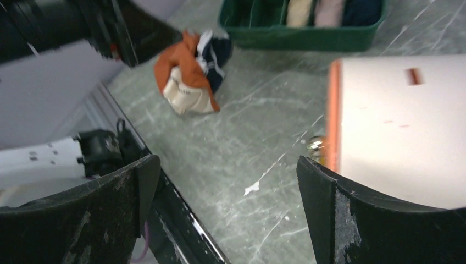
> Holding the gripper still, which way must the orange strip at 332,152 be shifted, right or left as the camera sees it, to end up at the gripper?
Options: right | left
left
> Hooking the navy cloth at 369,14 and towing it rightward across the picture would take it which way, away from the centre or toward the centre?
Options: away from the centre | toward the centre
away from the centre
